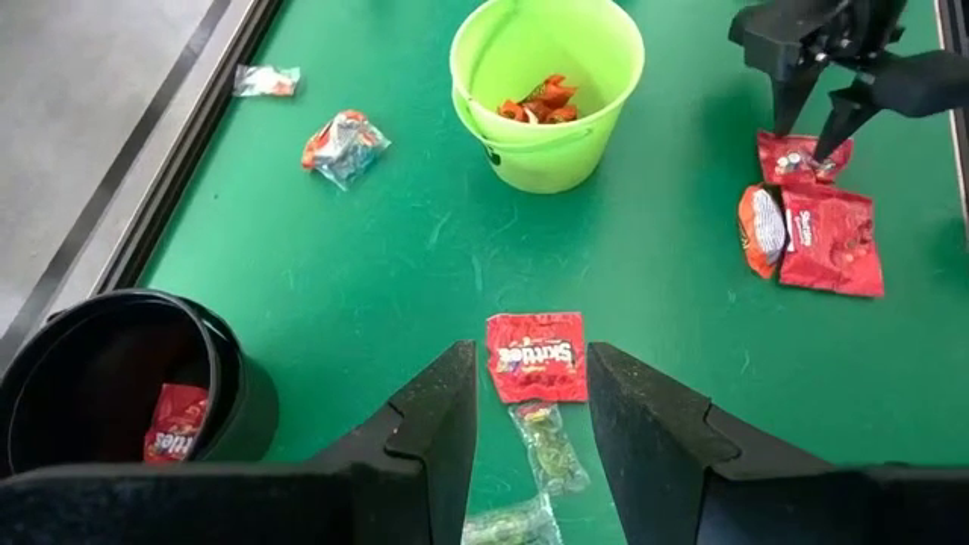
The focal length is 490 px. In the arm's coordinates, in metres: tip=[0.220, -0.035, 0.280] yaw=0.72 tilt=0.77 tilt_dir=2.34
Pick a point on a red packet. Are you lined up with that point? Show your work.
Red packet: pixel (536, 348)
Going straight down, the gripper lands at: (524, 457)
Error right in the picture ≈ 0.012 m
Error up in the picture ≈ 0.082 m
Picture right, in the arm's axes = (cos(yaw), sin(yaw)) = (cos(0.72), sin(0.72)) = (0.752, 0.659)
Picture up, in the arm's axes = (-sin(yaw), cos(yaw)) = (-0.659, 0.752)
Move = error right · picture right + error up · picture up = 0.012 · (0.752, 0.659) + 0.082 · (-0.659, 0.752) = (-0.045, 0.070) m
New position = tip + move = (0.220, -0.035) + (-0.045, 0.070) = (0.175, 0.035) m
Length of the move = √((-0.045)² + 0.070²) = 0.083 m
Lined up (within 0.02 m)? 0.083 ≥ 0.02, so no
